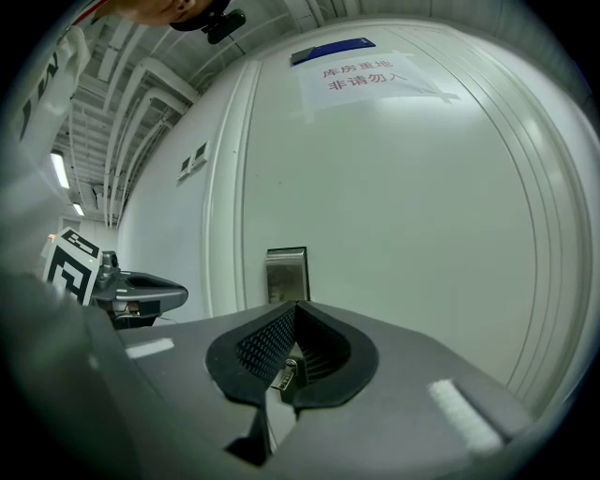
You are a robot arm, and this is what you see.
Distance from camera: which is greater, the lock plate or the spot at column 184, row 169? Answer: The spot at column 184, row 169
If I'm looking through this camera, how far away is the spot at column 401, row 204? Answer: 16.3 centimeters
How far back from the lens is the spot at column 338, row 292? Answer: 18.3 centimeters
